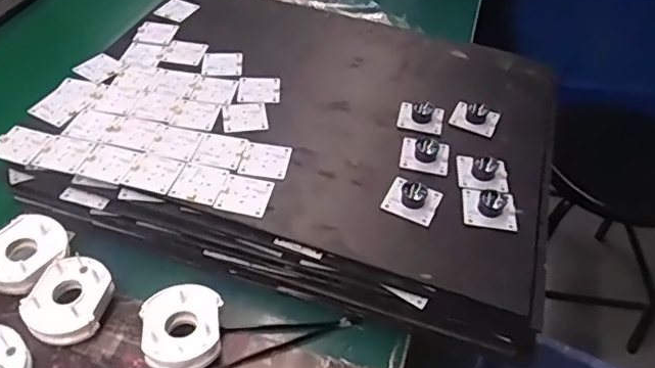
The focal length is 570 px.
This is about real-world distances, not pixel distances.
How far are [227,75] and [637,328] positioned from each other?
1137 millimetres

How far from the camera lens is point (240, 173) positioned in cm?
51.6

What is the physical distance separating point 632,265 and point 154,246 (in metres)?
1.303

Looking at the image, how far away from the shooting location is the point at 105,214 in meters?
0.509

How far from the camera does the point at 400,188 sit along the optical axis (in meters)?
0.503

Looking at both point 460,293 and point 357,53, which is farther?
point 357,53

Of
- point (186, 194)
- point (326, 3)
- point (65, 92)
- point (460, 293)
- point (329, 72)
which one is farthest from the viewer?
point (326, 3)

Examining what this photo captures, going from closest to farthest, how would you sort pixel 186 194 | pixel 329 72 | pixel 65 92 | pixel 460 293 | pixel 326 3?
pixel 460 293 < pixel 186 194 < pixel 65 92 < pixel 329 72 < pixel 326 3

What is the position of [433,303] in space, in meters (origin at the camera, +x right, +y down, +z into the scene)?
(0.083, 0.093, 0.455)

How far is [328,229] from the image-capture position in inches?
18.91

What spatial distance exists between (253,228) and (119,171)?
140 millimetres

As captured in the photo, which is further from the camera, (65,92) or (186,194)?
(65,92)

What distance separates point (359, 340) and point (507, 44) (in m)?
1.995

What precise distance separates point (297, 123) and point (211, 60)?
0.141m

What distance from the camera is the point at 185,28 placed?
26.81 inches

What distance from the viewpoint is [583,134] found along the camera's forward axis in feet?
3.965

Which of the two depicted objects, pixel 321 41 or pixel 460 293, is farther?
pixel 321 41

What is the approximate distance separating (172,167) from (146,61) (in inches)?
6.90

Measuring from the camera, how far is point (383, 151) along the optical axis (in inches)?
21.59

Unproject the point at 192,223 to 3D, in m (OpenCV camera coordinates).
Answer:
(-0.118, 0.034, 0.494)

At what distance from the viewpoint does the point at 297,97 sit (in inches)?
23.70

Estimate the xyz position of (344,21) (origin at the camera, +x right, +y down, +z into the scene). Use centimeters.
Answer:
(2.2, -20.6, 71.5)

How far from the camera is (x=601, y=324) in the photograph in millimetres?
1309
